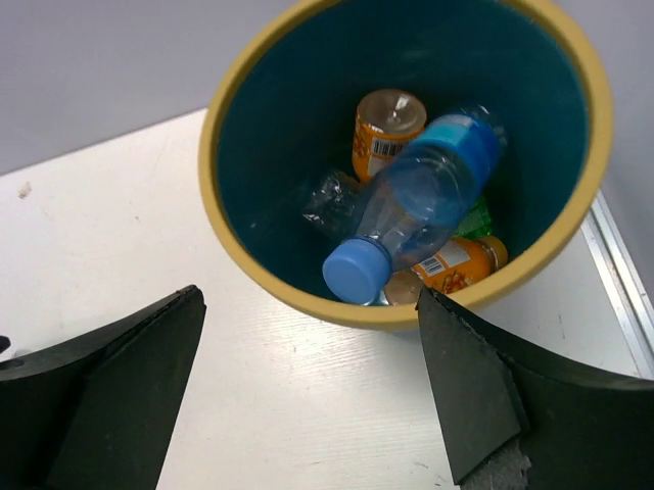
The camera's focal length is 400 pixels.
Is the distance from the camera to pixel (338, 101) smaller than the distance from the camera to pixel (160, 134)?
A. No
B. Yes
B. Yes
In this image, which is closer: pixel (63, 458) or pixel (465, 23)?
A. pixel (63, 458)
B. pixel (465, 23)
A. pixel (63, 458)
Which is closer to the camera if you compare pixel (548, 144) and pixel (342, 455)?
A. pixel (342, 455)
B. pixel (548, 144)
B. pixel (548, 144)
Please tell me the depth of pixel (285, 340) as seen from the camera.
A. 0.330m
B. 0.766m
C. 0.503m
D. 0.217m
C. 0.503m
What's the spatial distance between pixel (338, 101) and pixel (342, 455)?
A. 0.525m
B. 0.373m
B. 0.373m
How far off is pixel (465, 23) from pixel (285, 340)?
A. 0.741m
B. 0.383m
B. 0.383m
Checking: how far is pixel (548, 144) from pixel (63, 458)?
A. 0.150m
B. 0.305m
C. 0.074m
B. 0.305m
